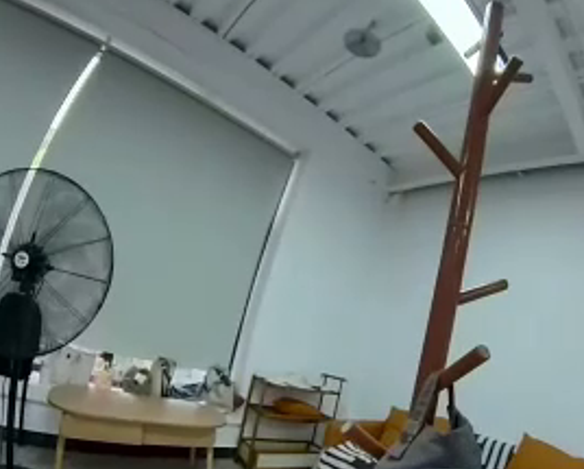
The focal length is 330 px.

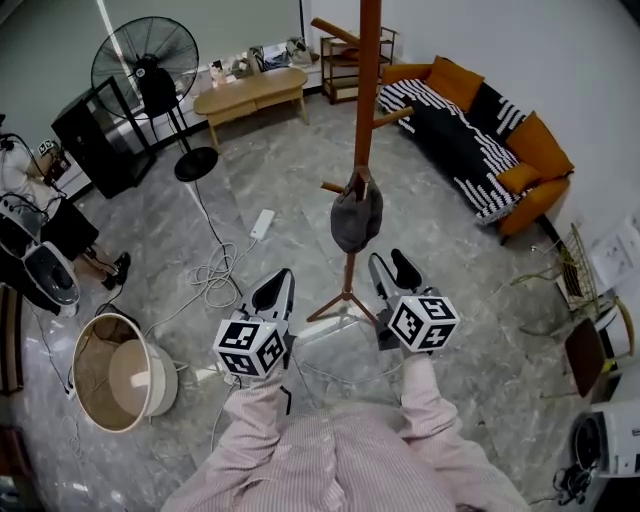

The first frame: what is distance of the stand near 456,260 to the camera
Around 1.2 feet

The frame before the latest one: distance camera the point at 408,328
Around 8.3 feet

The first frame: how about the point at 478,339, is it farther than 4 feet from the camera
Yes

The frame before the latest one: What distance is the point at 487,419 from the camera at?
Around 5.3 feet

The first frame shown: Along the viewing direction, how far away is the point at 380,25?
Around 6.2 feet

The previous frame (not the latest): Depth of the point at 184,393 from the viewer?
Around 7.3 feet

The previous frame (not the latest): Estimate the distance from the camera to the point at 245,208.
Around 9.2 feet

